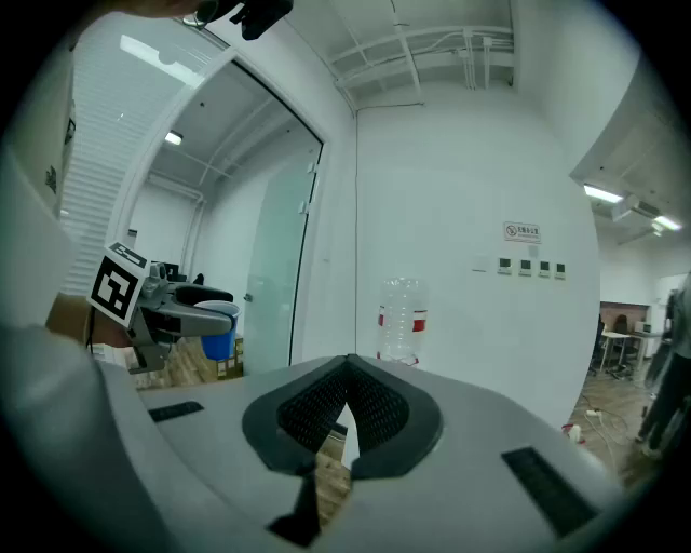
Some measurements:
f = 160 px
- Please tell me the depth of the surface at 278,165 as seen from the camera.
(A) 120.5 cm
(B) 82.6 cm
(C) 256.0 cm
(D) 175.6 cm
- D
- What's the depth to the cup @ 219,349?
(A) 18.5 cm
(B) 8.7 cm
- A
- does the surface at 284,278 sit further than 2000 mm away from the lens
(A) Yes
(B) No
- B
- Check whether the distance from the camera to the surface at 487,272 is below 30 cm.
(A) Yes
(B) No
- B
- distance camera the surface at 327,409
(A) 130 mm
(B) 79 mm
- B
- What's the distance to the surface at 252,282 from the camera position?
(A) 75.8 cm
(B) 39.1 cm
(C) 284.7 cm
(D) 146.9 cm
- D
